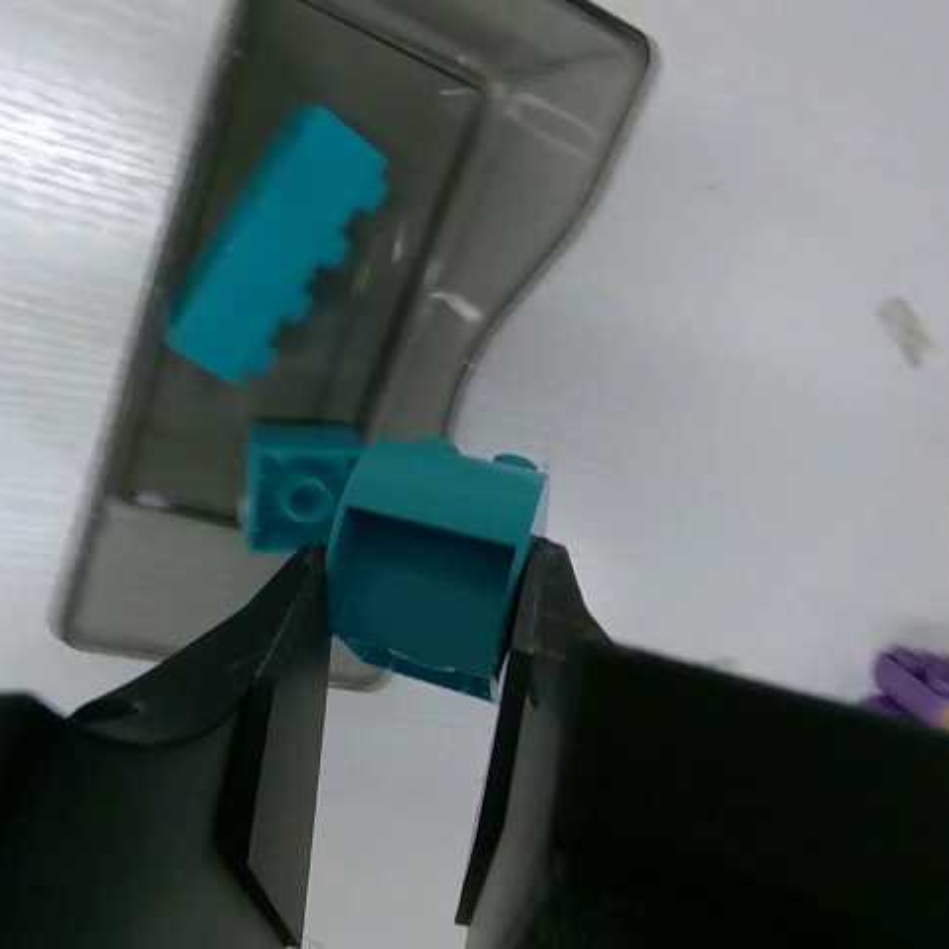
distance from camera to the small teal brick at x=299, y=463 ... 8 in
the teal lego at x=317, y=178 width across ... 1 in
